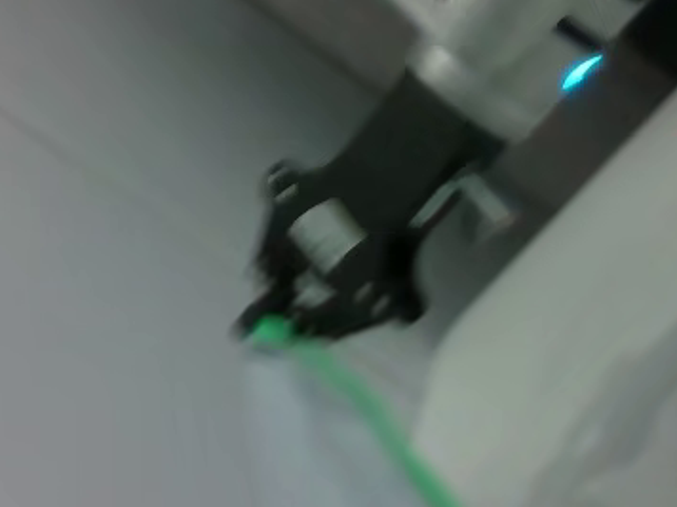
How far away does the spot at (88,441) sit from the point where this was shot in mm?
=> 662
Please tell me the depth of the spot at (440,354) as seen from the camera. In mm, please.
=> 894
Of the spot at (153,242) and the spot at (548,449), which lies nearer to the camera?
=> spot at (548,449)
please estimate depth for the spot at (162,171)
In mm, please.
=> 876
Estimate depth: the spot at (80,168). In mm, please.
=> 823
